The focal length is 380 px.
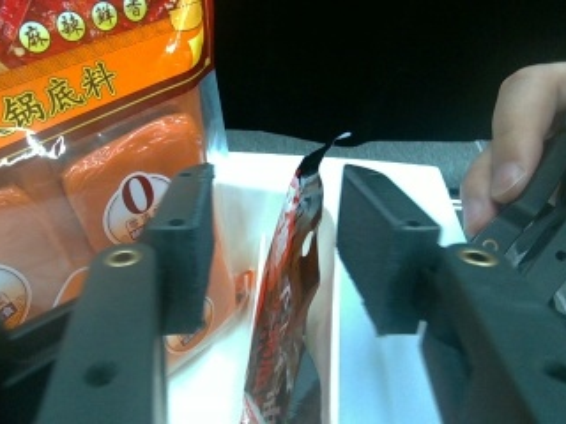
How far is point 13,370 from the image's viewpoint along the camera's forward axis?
0.200 ft

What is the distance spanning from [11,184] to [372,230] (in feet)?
0.371

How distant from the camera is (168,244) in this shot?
0.082m

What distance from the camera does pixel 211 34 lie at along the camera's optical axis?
154mm

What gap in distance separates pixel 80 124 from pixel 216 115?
0.065 meters

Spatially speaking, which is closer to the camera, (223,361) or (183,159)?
(183,159)

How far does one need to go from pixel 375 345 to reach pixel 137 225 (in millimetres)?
175

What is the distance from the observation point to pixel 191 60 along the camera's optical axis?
146 millimetres

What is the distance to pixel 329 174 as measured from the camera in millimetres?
355

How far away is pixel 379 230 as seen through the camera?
9.2cm

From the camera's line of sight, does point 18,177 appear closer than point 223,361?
Yes

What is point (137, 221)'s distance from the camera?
6.13 inches

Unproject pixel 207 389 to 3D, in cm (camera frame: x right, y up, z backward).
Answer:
(-4.4, -10.3, -21.9)

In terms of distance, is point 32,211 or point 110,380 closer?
point 110,380

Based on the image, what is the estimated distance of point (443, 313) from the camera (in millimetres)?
77

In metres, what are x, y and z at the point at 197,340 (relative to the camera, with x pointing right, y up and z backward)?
(-0.049, -0.074, -0.216)

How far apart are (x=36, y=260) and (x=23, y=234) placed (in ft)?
0.039

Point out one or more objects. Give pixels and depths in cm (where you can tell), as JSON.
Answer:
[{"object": "thin red sachet", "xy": [285, 292]}, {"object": "big bag", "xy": [11, 133], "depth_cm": 11.3}]
